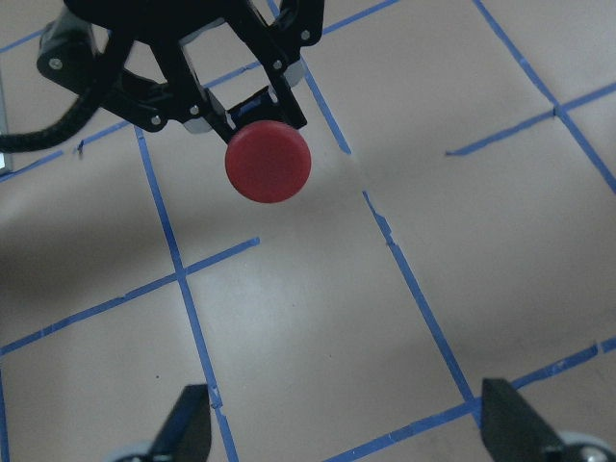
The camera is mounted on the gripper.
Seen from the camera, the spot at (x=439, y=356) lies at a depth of 44.9 cm.
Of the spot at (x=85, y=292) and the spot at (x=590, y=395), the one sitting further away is the spot at (x=85, y=292).
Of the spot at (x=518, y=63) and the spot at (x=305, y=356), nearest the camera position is the spot at (x=305, y=356).
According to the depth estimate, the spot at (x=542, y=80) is 53.1 cm from the camera.
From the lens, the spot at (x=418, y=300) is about 47.0 cm away.
